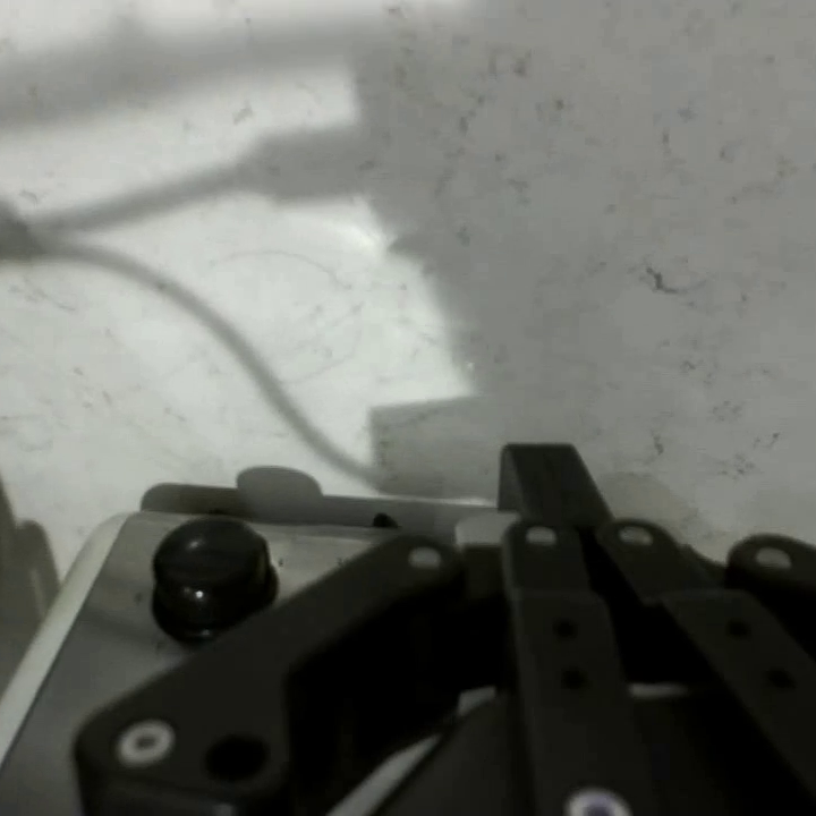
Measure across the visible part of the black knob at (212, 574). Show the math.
Physical size ~ 2.8 cm
Opposite edges: (151, 595), (270, 556)
Size in pixels = sqrt((270 - 151)**2 + (595 - 556)**2) = 125 px
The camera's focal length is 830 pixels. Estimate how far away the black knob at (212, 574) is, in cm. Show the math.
Distance = focal length * physical size / size in pixels = 830 * 2.8 / 125 = 18.6 cm
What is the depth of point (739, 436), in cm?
21.4
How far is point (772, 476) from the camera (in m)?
0.220
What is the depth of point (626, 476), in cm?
22.7
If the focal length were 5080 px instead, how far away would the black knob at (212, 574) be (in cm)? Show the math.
Distance = focal length * physical size / size in pixels = 5080 * 2.8 / 125 = 113.8 cm
